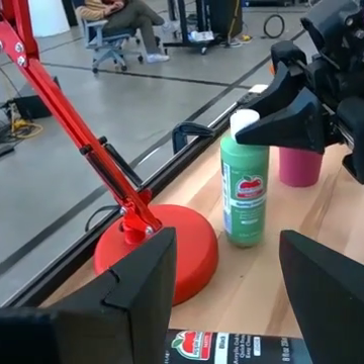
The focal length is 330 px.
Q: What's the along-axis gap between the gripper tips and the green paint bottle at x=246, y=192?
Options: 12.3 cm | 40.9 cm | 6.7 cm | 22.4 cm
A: 22.4 cm
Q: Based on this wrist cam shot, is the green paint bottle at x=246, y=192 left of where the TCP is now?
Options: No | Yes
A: No
